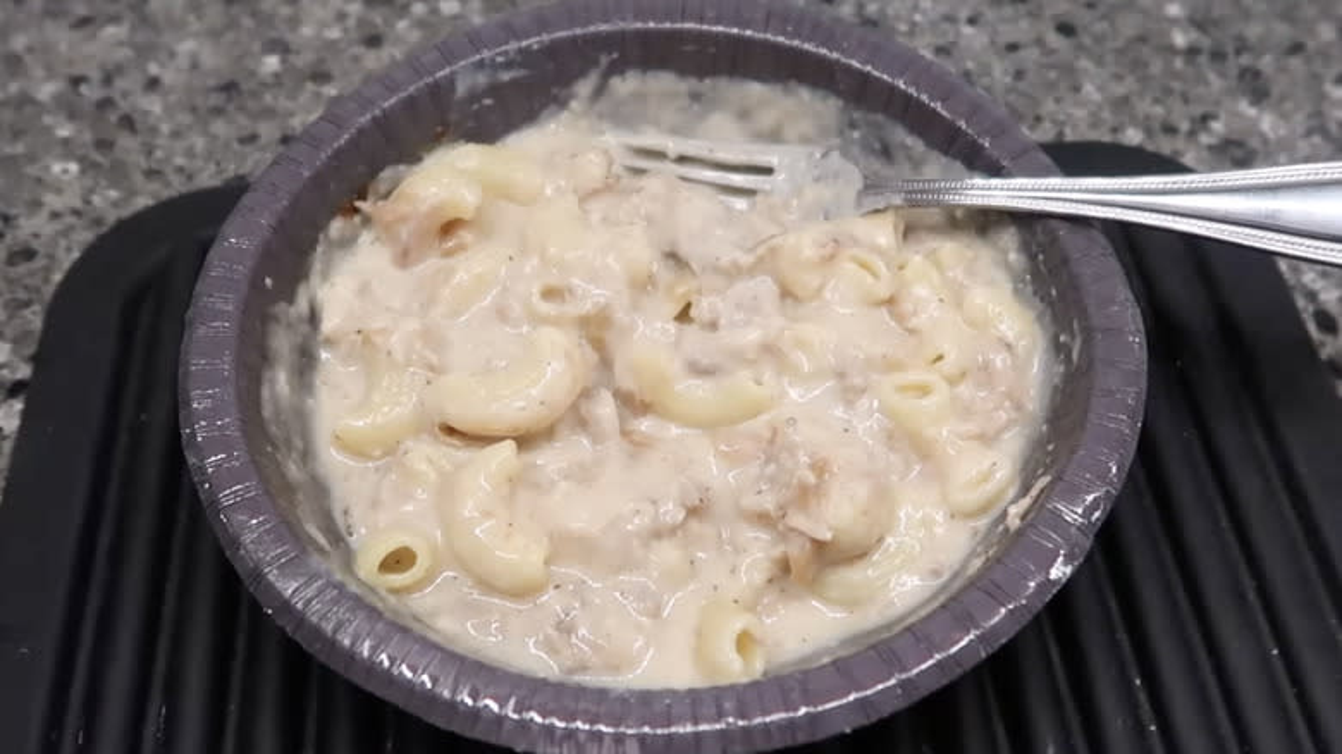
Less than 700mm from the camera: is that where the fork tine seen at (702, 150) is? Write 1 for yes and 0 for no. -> 1
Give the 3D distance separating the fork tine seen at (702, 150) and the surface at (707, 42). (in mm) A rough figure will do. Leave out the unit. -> 20
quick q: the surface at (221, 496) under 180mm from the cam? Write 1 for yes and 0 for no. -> 0
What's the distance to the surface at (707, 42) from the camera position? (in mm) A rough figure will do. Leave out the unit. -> 395
